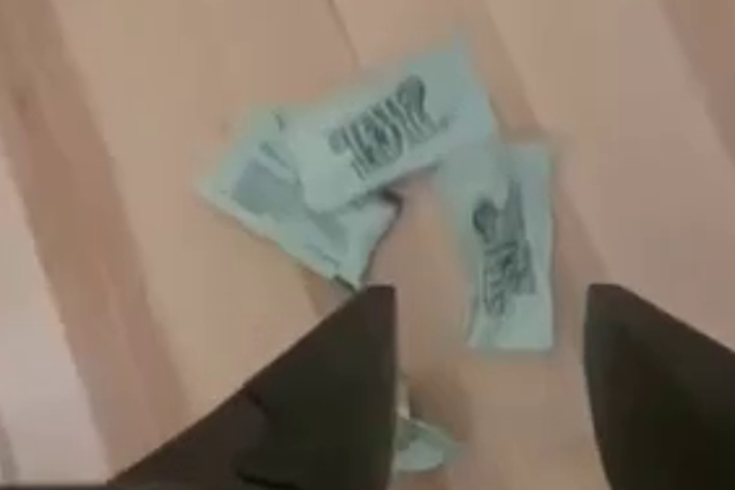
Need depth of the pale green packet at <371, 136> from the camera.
266 mm
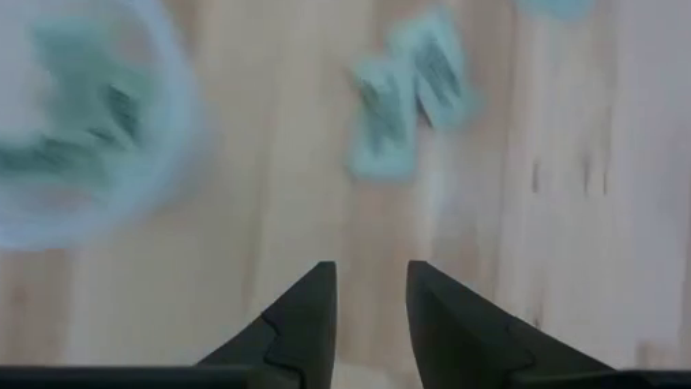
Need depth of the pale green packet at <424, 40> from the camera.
230 mm
